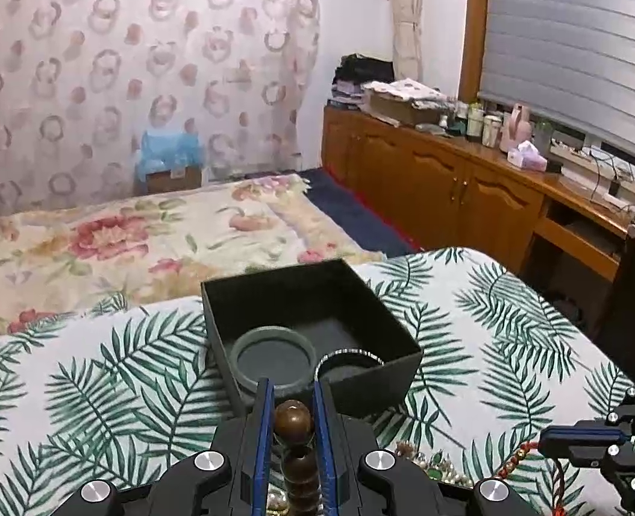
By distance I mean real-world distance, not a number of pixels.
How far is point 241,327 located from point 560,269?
1.624 meters

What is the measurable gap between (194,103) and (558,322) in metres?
2.024

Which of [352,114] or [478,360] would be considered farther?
[352,114]

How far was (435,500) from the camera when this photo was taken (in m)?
0.062

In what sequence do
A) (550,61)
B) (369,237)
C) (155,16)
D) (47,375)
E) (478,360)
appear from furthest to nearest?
1. (155,16)
2. (550,61)
3. (369,237)
4. (478,360)
5. (47,375)

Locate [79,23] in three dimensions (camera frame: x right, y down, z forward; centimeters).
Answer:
(-117.0, -125.2, 131.8)

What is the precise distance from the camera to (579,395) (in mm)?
279

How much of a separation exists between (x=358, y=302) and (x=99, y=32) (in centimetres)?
199.8

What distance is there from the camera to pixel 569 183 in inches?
50.04

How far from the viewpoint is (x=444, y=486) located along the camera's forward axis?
2.74 inches

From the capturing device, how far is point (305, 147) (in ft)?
7.691

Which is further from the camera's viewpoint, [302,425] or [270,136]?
[270,136]

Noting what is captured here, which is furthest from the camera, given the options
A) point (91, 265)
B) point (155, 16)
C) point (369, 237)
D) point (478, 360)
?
point (155, 16)

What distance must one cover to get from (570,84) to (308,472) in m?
1.909

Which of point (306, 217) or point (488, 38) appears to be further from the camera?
point (488, 38)

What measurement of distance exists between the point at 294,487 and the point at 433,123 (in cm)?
188.0

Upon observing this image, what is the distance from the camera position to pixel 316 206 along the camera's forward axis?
1336mm

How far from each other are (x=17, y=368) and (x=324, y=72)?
2317mm

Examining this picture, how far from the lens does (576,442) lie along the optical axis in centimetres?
15.6

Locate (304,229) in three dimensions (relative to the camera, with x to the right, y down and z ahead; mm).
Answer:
(-40, -90, 1161)

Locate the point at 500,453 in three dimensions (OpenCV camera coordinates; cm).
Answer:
(14.3, 14.3, 22.8)

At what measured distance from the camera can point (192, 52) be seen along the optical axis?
1.727 metres

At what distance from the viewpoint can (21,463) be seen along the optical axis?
0.168 metres
